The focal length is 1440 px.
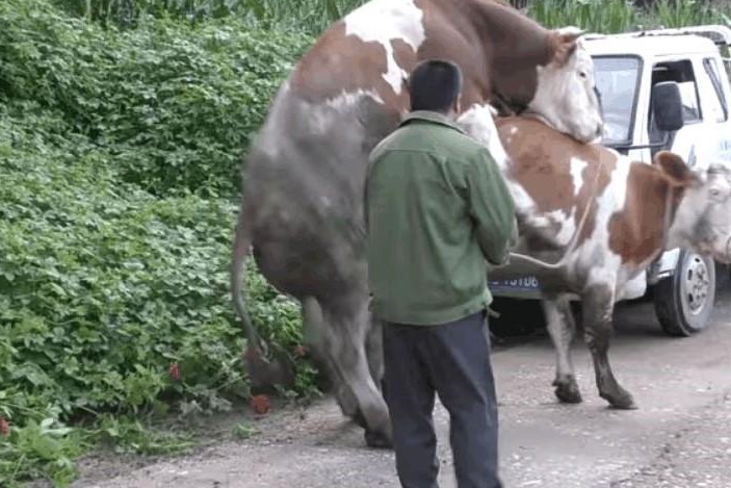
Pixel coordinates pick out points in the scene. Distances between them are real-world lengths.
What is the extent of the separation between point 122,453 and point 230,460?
59cm

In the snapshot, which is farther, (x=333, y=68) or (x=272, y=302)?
(x=272, y=302)

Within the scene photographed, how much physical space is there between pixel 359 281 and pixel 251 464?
3.71 ft

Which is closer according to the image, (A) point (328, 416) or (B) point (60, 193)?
(A) point (328, 416)

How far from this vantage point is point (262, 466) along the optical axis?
24.8 ft

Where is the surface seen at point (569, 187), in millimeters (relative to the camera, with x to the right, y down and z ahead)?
(1231, -339, 8694)

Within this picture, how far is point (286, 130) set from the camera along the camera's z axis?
7560mm

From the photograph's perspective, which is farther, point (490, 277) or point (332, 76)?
point (490, 277)

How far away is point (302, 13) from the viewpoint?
16731mm

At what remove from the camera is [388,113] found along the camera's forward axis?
763cm

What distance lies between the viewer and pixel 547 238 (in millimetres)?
8661

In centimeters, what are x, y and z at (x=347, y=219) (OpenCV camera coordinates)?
(-9, -13, 749)

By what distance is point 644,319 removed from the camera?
12021mm

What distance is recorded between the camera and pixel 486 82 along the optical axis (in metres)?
8.10

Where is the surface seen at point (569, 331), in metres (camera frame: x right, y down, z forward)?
(1.26, 0.54, 8.92)

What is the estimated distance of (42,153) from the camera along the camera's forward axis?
11.5 metres

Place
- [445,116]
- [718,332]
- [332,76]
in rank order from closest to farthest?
[445,116], [332,76], [718,332]

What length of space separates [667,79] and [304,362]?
4.27 m

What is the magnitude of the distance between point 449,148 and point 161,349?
3308 mm

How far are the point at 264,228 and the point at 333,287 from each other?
473 mm

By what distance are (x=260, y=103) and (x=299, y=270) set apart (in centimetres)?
533

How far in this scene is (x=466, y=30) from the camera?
26.2ft

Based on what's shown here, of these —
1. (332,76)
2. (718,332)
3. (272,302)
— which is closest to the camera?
(332,76)
